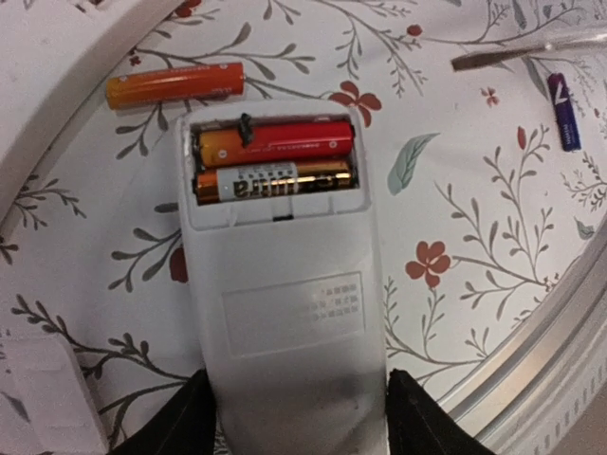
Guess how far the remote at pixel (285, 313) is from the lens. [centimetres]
The remote at pixel (285, 313) sits about 8.2 cm away.
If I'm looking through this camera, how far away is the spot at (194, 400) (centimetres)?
It's 7.4 cm away.
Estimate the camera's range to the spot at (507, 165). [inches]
The camera is 4.8 in from the spot at (507, 165).
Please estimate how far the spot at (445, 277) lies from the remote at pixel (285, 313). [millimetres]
About 68 mm apart.
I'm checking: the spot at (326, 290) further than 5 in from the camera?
no
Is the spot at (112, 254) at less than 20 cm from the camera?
yes
